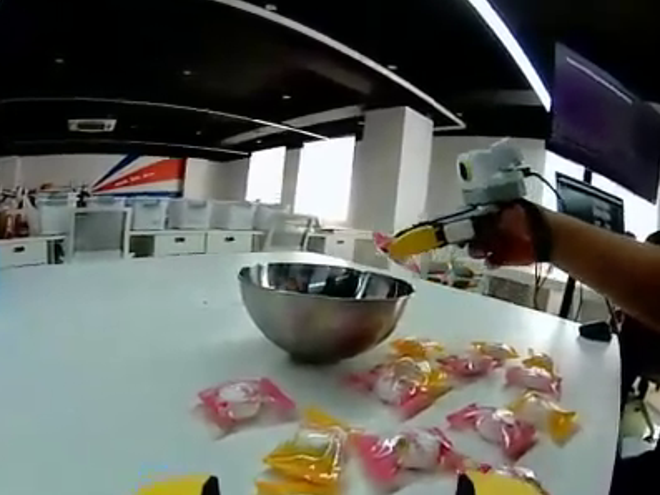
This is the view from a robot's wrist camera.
depth from camera for the surface at (532, 352)
[m] A rough figure will do. Digits only.

0.4

depth from camera for the surface at (339, 236)
[m] A rough figure will do. Digits only.

3.4

depth from camera for the surface at (178, 73)
[m] A rough figure will do. Digits only.

3.8

